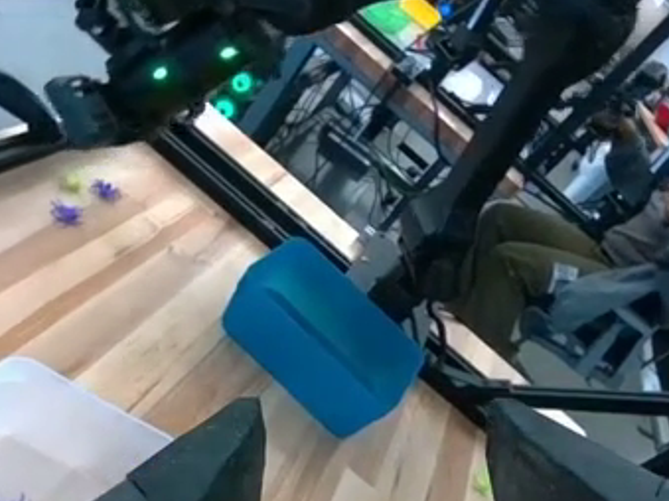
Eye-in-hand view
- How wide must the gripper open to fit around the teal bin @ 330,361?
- About 180 millimetres
